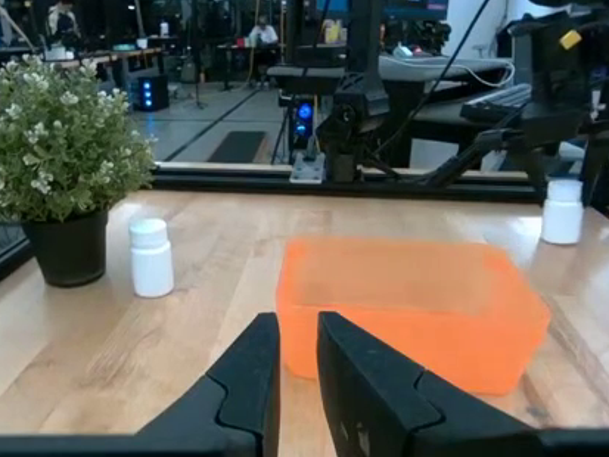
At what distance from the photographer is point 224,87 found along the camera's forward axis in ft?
14.283

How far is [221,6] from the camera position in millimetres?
4099

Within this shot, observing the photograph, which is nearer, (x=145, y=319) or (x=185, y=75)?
(x=145, y=319)

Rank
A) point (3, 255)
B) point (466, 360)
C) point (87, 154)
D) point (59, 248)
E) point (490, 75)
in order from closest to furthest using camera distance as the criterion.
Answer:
point (466, 360)
point (87, 154)
point (59, 248)
point (3, 255)
point (490, 75)

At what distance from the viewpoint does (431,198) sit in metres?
0.731

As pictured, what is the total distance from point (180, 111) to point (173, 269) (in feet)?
12.689

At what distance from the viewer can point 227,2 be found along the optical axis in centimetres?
408.8

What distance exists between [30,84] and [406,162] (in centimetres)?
86.7

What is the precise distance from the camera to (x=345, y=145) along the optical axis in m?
0.726

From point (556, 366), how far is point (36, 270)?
499mm

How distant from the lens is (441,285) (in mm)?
435

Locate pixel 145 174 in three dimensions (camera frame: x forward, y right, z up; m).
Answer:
(0.449, -0.154, 0.052)

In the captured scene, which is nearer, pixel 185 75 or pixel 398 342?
pixel 398 342

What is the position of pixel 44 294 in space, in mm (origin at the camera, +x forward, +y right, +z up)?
(443, -256, -65)

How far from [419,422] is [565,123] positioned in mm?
561

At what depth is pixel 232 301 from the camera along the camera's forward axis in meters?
0.446

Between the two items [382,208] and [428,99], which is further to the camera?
[428,99]

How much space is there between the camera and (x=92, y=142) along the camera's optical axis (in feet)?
1.306

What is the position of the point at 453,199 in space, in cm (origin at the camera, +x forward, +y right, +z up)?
(72.9, 21.5, 4.1)

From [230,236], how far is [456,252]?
27.6cm

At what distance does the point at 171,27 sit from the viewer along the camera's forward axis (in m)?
4.094

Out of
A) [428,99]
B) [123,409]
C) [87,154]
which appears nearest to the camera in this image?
[123,409]

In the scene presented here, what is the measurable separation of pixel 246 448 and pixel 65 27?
4.314m
